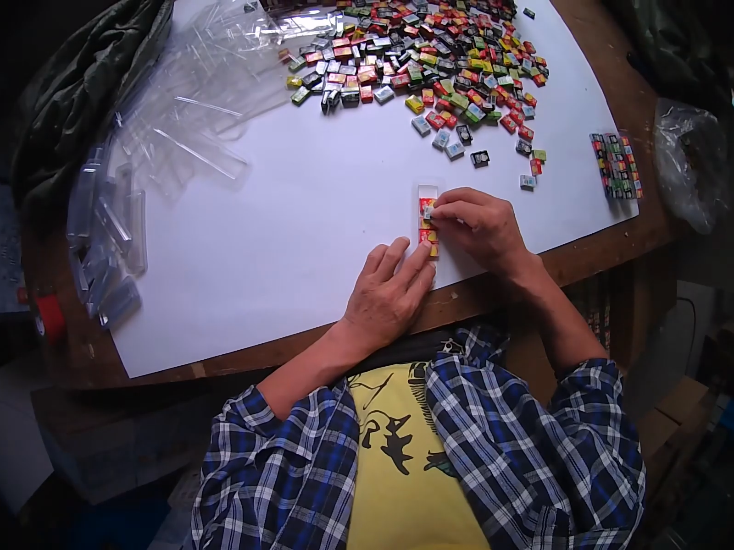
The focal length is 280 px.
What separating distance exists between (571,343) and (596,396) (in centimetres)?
8.2

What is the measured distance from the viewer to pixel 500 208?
28.1 cm

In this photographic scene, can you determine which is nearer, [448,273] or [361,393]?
[361,393]

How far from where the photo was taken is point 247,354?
38.2 cm

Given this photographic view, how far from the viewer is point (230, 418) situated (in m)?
0.288

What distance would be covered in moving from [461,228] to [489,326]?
200 millimetres

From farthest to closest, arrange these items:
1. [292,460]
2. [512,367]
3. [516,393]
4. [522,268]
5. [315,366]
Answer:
1. [512,367]
2. [315,366]
3. [522,268]
4. [516,393]
5. [292,460]

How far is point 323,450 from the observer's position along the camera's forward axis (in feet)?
0.659

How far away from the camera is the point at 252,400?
0.307 metres

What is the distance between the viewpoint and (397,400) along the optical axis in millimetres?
272

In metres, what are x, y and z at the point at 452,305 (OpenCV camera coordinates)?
(0.120, 0.043, 0.385)

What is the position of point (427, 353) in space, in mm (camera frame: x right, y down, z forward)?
(77, 101, 350)

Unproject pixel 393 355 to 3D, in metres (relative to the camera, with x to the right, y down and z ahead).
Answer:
(0.034, 0.102, 0.348)

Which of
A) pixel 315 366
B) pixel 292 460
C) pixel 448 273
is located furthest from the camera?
pixel 448 273

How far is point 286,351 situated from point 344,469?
0.224 meters

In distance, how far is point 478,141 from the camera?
1.166 ft

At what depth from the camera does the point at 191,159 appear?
0.340 metres

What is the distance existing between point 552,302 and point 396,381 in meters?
0.212

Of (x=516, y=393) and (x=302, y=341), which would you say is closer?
(x=516, y=393)

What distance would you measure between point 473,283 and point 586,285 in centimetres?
49.8

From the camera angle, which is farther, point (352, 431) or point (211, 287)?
point (211, 287)

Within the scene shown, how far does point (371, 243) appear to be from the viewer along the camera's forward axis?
0.366 metres

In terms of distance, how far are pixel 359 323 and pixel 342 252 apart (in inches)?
3.67
